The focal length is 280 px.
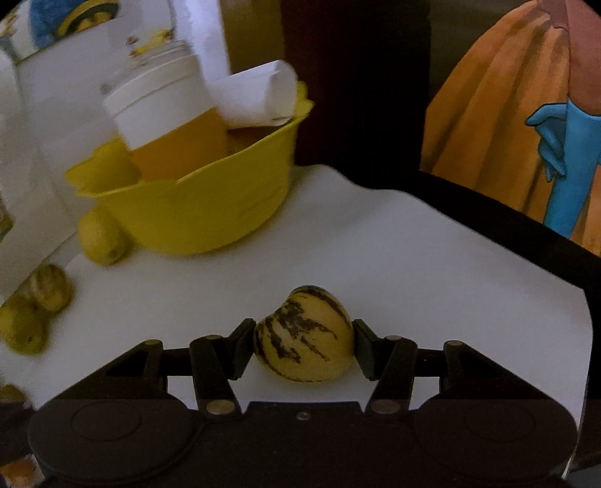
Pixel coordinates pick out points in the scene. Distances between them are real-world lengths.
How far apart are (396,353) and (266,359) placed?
6.1 cm

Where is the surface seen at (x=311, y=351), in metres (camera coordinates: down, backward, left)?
(0.040, -0.117, -0.004)

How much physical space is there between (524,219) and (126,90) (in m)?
0.54

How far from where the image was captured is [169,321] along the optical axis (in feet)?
0.61

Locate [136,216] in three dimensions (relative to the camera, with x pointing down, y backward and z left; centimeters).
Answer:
(-2.8, -16.1, 11.0)

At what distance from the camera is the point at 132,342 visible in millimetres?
175

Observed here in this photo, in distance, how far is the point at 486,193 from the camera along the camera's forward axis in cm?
38.7

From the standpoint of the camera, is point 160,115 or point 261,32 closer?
point 160,115

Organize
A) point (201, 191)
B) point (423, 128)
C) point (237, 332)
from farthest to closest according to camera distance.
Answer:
point (423, 128), point (201, 191), point (237, 332)

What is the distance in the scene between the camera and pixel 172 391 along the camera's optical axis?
14.9 cm

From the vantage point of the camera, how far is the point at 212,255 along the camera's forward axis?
22.7cm

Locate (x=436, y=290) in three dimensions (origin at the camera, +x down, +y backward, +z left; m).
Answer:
(0.023, -0.185, -0.095)

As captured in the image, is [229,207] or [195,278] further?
[195,278]

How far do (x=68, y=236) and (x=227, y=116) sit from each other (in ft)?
0.72

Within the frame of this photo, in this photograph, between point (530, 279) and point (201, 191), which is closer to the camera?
point (201, 191)

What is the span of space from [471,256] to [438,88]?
286 millimetres

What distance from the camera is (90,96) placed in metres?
0.19

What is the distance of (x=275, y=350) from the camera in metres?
0.12

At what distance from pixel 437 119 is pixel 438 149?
0.05 meters

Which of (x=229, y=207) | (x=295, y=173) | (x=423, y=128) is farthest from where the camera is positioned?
(x=423, y=128)

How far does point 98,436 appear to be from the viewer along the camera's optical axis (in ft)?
0.12

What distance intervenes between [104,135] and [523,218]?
601 mm

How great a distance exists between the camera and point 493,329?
15.8cm
